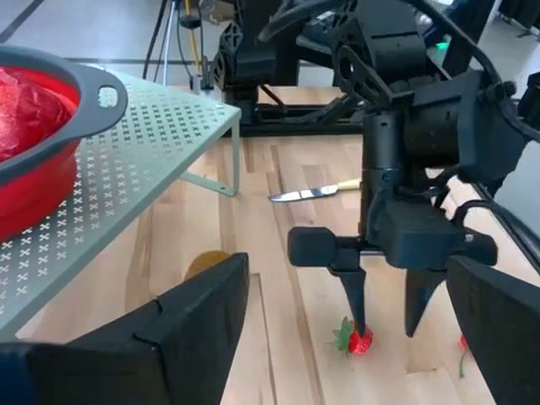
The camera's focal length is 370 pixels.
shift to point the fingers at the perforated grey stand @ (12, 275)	Left: 215 mm, down: 71 mm.
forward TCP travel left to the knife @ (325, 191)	414 mm.
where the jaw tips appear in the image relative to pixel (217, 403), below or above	Above.
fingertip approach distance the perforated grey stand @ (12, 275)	114 mm.
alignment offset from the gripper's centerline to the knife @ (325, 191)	Right: 1 mm, down: 108 mm.
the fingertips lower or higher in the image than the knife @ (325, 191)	Lower.
